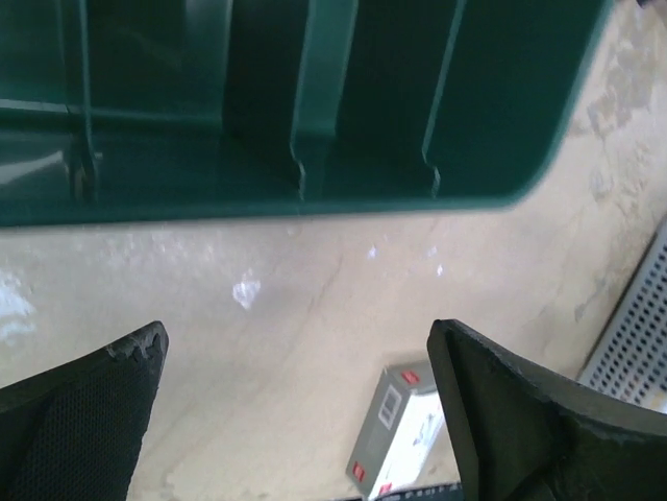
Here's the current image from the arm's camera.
> distance from camera to point (454, 373)? Roughly is fine.
approximately 5 inches
> How far does the camera sit from point (295, 199)? Roughly is fine.
approximately 5 inches
> i need the depth for point (524, 278)
Roughly is fine.
approximately 16 inches
> hey which is further back, point (470, 310) or point (637, 340)
point (637, 340)
> What distance is point (556, 363) from the camera at? Roughly is fine.
approximately 21 inches
> what depth is point (475, 402) at
Roughly is fine.
approximately 5 inches
> Give an estimate of the distance between point (637, 340) and point (470, 310). Roughly is fine.
approximately 11 inches
